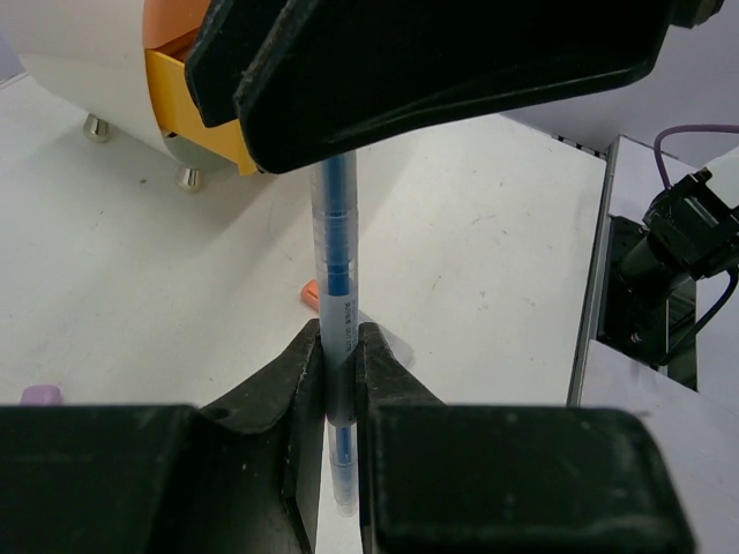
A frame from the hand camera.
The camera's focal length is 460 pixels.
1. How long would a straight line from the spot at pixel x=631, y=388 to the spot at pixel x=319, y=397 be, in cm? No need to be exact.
45 centimeters
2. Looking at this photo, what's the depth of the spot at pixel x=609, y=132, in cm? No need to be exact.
69 centimeters
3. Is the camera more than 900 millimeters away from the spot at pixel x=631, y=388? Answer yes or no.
no
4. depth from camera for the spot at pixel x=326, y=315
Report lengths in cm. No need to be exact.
11 centimeters
